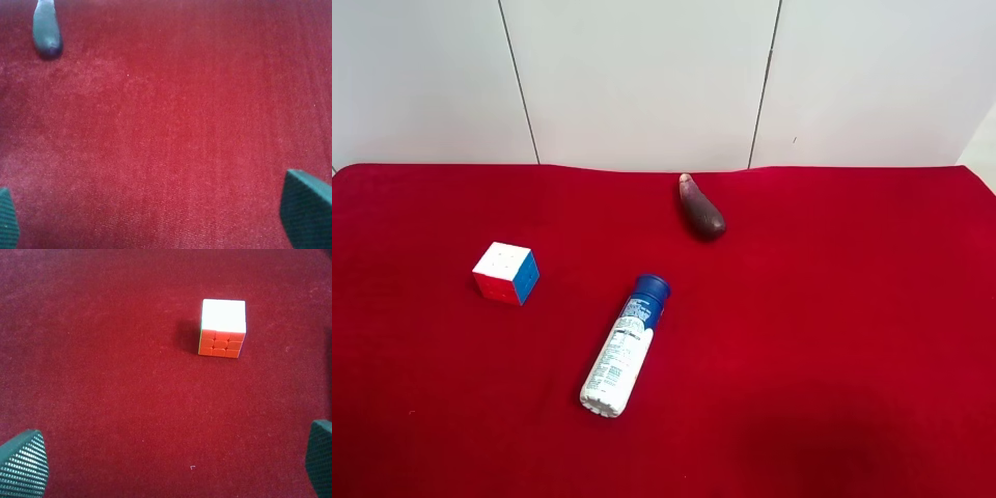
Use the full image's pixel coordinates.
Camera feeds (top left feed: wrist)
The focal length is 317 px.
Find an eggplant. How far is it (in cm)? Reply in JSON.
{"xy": [46, 30], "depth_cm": 50.2}
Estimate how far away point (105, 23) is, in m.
0.555
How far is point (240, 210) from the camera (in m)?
0.364
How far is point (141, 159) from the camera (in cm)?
40.7
